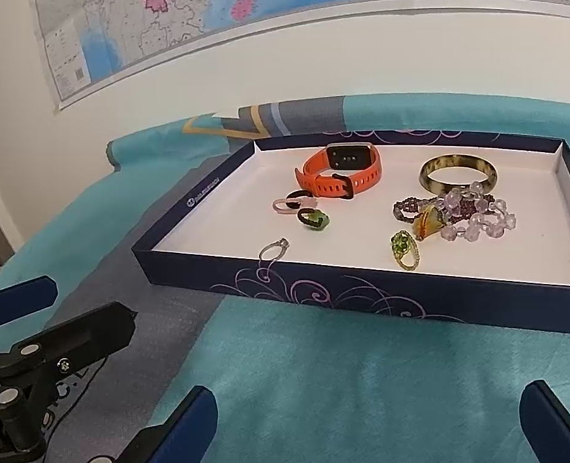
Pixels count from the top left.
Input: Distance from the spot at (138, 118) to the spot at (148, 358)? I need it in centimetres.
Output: 48.7 cm.
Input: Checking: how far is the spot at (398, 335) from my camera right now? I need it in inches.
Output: 6.7 in.
